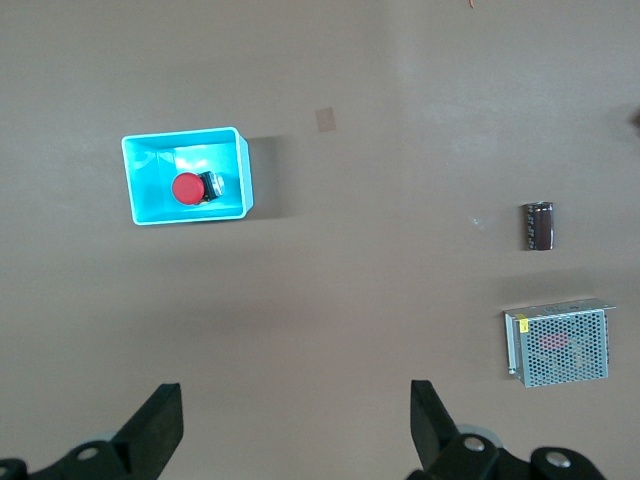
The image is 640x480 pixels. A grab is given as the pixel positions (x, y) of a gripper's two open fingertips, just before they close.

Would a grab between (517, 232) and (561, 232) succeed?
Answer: Yes

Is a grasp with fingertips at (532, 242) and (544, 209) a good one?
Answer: No

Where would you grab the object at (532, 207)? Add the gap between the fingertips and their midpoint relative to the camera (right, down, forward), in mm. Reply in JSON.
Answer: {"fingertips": [[520, 227], [555, 224]], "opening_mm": 46, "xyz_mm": [290, -24, 519]}

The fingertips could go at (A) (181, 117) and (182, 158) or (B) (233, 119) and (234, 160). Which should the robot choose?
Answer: A

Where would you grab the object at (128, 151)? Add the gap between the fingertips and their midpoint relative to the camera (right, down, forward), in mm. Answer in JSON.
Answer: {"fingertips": [[187, 126], [189, 149]], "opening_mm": 28, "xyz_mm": [-171, -135, 489]}

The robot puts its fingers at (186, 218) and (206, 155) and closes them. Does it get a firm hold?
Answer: Yes

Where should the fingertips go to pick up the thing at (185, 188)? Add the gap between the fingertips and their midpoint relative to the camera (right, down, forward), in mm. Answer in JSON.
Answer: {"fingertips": [[194, 165], [199, 211]], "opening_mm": 59, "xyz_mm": [-160, -71, 491]}

